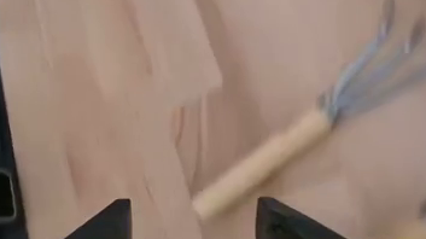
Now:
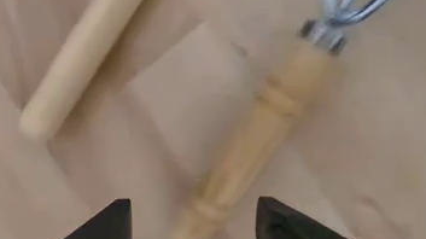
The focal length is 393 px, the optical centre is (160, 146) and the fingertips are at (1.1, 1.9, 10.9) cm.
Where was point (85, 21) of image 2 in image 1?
[260, 151]
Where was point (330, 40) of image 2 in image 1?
out of view
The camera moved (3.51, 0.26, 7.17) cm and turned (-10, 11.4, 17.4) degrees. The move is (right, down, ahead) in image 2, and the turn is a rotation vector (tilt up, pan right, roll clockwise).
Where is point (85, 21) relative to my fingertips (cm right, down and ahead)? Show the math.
Same point in image 1: (260, 151)
Lens distortion: small
With the camera's turn undone = (260, 151) rotated by (10, -11.4, -17.4) degrees = (168, 65)
Parallax in x = 168 - 85 = 83 px
Pixels from centre = 168 - 160 = 8 px
Depth = (focal length * move right - pixels from centre * move ahead) / parallax = (393 * 3.51 - 8 * 7.17) / 83 = (1379.43 - 57.36) / 83 = 1322.07 / 83 = 15.9 cm
Right of the camera = (x - centre x) * depth / focal length = (85 - 160) * 15.9 / 393 = -3.0 cm
Down from the camera = (y - centre y) * depth / focal length = (21 - 146) * 15.9 / 393 = -5.1 cm
From the fingertips = (right, down, depth) - fingertips = (-3.0, -5.1, 15.9) - (1.1, 1.9, 10.9) = (-4.1, -7.0, 5.0) cm
Between the fingers? no
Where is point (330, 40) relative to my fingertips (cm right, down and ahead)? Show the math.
Same point in image 1: out of view, so can't triangulate
Depth: about 12.3 cm
Right of the camera = (x - centre x) * depth / focal length = (330 - 160) * 12.3 / 393 = 5.3 cm
Down from the camera = (y - centre y) * depth / focal length = (40 - 146) * 12.3 / 393 = -3.3 cm
From the fingertips = (right, down, depth) - fingertips = (5.3, -3.3, 12.3) - (1.1, 1.9, 10.9) = (4.2, -5.2, 1.4) cm
Between the fingers? no
